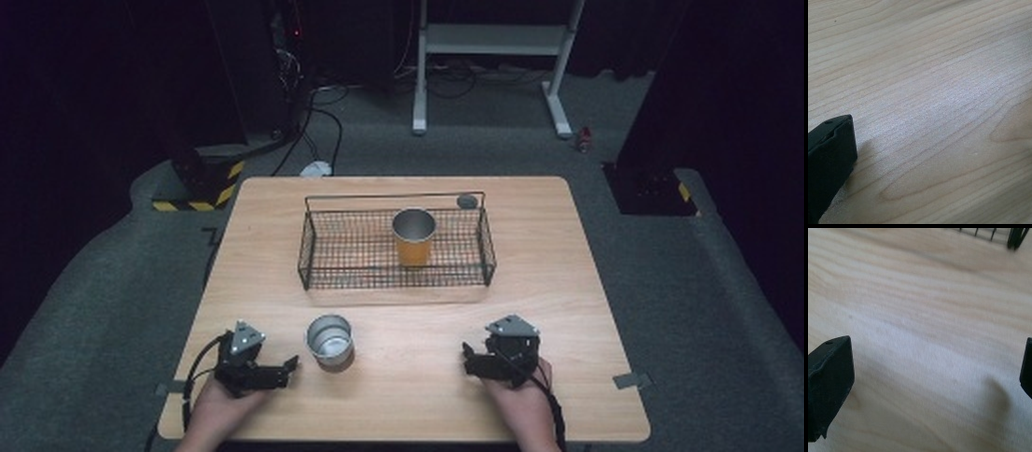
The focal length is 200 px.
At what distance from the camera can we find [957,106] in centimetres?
11.2

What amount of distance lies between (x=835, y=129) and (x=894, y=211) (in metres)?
0.045

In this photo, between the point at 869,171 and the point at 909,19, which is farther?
the point at 909,19

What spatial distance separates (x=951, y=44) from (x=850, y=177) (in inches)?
3.91

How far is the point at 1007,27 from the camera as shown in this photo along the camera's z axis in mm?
139

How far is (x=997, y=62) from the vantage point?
125 millimetres

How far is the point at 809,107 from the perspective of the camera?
0.375 feet

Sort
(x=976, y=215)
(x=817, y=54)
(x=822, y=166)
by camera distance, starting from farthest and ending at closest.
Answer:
(x=817, y=54) → (x=976, y=215) → (x=822, y=166)

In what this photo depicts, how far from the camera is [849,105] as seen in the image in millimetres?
114

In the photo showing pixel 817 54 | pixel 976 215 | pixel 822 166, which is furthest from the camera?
pixel 817 54

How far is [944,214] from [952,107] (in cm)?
5.3

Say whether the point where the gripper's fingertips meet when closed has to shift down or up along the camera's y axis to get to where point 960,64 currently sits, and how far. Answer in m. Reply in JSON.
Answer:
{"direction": "up", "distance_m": 0.037}

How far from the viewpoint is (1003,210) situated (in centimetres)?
8.8

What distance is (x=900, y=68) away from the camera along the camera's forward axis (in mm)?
125

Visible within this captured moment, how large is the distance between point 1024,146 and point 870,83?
3.59 inches

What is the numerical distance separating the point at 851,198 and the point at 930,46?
0.099 m

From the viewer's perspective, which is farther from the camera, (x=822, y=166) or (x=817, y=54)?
(x=817, y=54)

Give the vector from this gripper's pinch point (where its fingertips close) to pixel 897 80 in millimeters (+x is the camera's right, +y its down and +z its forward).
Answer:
(-27, -26, 8)

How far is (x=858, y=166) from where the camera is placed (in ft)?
0.325

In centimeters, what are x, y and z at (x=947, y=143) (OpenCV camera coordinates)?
(1.4, 1.6, 10.3)

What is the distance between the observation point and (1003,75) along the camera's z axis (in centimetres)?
12.1

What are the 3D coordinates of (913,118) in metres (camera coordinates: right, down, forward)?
(-0.004, 0.004, 0.109)

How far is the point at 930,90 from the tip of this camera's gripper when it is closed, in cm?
2.2

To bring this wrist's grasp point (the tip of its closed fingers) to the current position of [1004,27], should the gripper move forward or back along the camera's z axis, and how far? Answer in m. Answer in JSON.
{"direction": "forward", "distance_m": 0.026}

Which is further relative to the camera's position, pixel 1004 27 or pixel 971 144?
pixel 1004 27

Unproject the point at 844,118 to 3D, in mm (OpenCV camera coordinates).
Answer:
(-30, 3, 81)
